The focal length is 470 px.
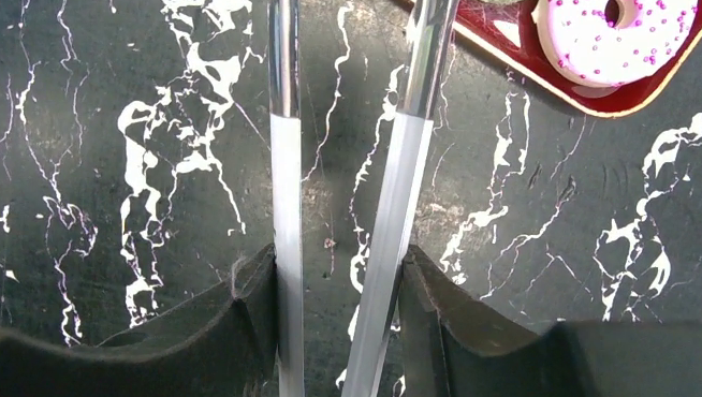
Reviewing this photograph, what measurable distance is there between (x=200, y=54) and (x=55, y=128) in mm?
89

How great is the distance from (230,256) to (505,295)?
16.5cm

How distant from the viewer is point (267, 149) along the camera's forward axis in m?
0.254

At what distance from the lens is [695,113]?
0.810ft

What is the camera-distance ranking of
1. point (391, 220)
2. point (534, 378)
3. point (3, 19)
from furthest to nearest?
point (3, 19), point (391, 220), point (534, 378)

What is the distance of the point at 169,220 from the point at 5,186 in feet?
0.296

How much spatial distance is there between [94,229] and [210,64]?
0.381 ft

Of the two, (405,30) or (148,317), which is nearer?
(405,30)

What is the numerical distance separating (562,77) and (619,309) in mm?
150

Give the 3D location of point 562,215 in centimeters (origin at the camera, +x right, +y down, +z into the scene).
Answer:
(12.2, 1.0, 26.4)

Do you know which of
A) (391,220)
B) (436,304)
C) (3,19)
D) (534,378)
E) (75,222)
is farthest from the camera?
(75,222)

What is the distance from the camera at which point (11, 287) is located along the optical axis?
0.278 m

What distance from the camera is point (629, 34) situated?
204 mm

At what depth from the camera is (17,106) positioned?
0.248m

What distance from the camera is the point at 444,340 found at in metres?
0.071

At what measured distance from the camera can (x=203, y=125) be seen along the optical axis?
0.822 ft

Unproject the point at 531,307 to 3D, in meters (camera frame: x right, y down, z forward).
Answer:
(0.111, 0.067, 0.281)

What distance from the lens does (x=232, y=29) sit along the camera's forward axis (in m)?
0.237

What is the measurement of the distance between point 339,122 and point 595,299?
18.9 cm

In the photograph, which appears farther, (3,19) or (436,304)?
(3,19)

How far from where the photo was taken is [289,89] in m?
0.106

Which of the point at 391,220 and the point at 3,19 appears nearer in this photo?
the point at 391,220

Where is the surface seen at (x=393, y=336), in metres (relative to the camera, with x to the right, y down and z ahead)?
(0.026, 0.085, 0.287)
